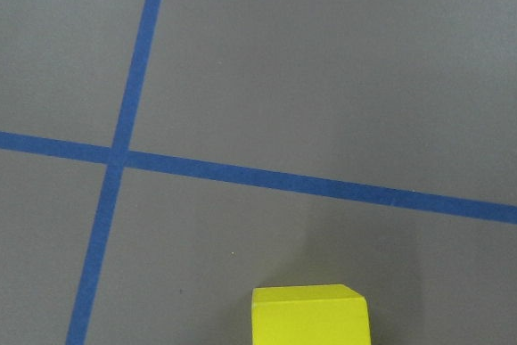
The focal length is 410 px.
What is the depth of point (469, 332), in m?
0.22
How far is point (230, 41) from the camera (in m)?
0.26
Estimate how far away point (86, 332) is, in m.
0.22
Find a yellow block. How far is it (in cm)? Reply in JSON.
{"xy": [314, 318], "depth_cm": 17.7}
